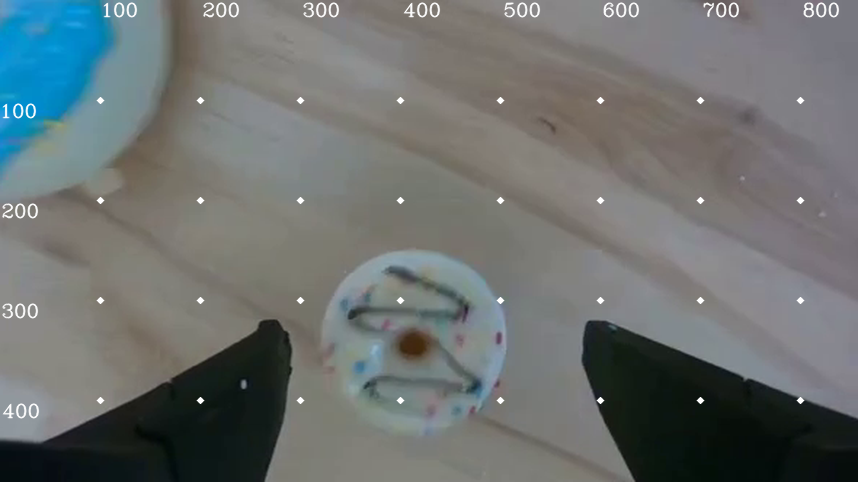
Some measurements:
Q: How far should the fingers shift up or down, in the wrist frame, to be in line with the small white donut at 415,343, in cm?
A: 0.4 down
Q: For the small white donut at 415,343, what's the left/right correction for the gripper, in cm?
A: 0.5 left
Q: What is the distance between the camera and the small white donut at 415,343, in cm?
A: 11.6
